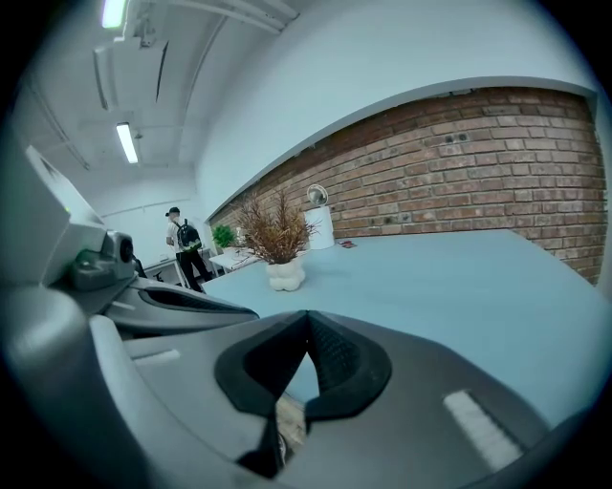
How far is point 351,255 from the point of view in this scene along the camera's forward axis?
550 mm

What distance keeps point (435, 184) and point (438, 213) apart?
13.6 cm

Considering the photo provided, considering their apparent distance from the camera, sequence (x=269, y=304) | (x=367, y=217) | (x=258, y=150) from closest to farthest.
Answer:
(x=269, y=304) → (x=367, y=217) → (x=258, y=150)

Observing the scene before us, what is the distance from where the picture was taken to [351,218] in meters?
0.858

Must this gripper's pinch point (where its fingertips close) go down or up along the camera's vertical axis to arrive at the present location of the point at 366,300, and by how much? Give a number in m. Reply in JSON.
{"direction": "down", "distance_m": 0.064}

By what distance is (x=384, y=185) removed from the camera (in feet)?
2.238

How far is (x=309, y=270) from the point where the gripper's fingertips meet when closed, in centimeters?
38.9

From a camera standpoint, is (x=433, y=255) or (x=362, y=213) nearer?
(x=433, y=255)

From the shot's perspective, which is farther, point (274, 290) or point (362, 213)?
point (362, 213)

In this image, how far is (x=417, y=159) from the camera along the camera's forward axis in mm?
539

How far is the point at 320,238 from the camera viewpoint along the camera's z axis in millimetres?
751

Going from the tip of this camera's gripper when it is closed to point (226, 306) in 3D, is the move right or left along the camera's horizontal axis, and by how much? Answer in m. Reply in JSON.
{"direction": "left", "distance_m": 0.061}

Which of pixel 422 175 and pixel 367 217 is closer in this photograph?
pixel 422 175

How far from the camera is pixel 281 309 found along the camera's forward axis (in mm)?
297

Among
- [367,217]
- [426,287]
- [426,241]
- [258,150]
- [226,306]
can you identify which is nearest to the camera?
[226,306]

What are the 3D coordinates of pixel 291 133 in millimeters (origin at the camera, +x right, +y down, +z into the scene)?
(-114, -727, 830)

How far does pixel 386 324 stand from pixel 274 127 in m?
1.279

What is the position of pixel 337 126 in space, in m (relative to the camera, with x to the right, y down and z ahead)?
(0.160, -0.644, 0.673)

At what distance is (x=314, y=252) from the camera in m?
0.716

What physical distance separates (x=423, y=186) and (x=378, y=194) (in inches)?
9.18

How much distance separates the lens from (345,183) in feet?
2.707

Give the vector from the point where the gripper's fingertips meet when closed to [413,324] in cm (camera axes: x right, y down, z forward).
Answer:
(16.5, 7.1, 6.5)

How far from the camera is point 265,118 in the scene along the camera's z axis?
947mm

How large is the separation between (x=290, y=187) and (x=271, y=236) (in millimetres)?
905

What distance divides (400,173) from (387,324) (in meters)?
0.720

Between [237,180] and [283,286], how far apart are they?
152.9 cm

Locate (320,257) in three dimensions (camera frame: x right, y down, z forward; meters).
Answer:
(0.054, 0.069, 0.622)
